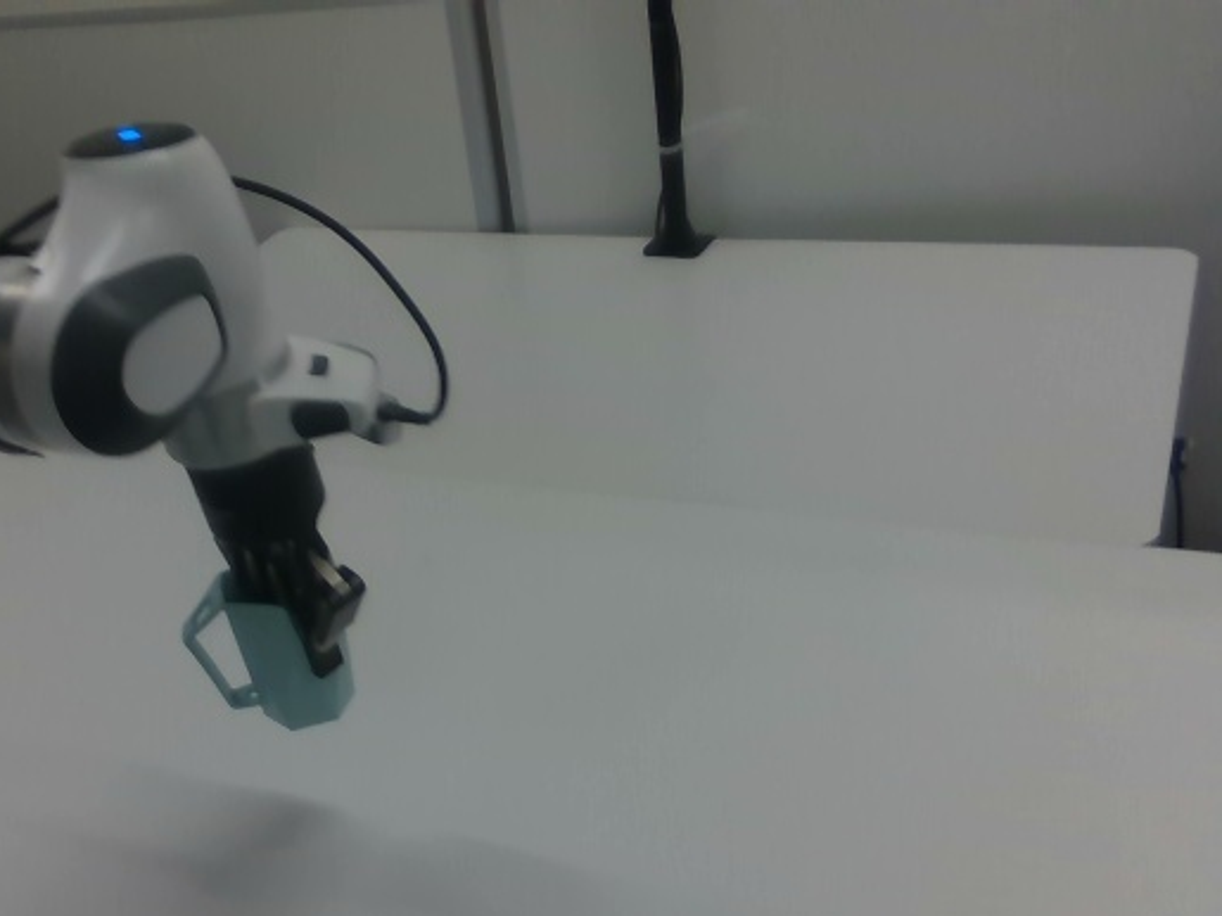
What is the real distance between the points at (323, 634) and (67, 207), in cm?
30.4
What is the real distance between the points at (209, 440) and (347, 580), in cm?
12.1
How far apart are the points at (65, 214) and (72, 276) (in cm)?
4.4
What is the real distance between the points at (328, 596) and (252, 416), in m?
0.123
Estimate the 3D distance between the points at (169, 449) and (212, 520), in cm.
5.4
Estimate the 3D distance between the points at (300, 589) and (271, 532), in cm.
5.7
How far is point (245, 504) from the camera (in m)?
0.827
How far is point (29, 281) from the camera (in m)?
0.695
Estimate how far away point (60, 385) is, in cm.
67.3
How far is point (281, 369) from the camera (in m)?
0.796
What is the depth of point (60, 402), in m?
0.677
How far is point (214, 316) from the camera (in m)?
0.727
